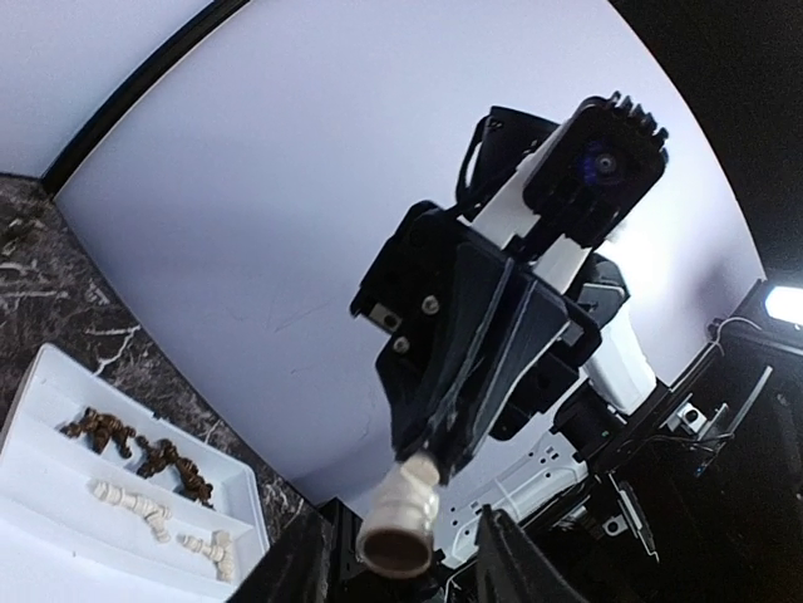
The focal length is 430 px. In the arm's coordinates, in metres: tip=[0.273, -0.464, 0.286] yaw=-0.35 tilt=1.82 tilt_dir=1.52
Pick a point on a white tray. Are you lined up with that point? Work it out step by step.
White tray: pixel (48, 470)
Where the gripper would land if lowered straight down: (400, 531)
Gap right in the picture: about -0.123 m
Gap up in the picture: about 0.154 m
Picture right, in the arm's axes = (cos(yaw), sin(yaw)) = (cos(-0.35), sin(-0.35)) = (0.939, -0.343)
Picture up, in the arm's axes = (-sin(yaw), cos(yaw)) = (0.343, 0.939)
Move = gap right * picture right + gap up * picture up = -0.123 * (0.939, -0.343) + 0.154 * (0.343, 0.939) = (-0.063, 0.187) m
Target = tip + move = (0.273, -0.464) + (-0.063, 0.187) = (0.210, -0.277) m
Distance to move = sqrt((-0.063)^2 + 0.187^2) = 0.197 m
Lined up (within 0.02 m)? 0.197 >= 0.02, so no
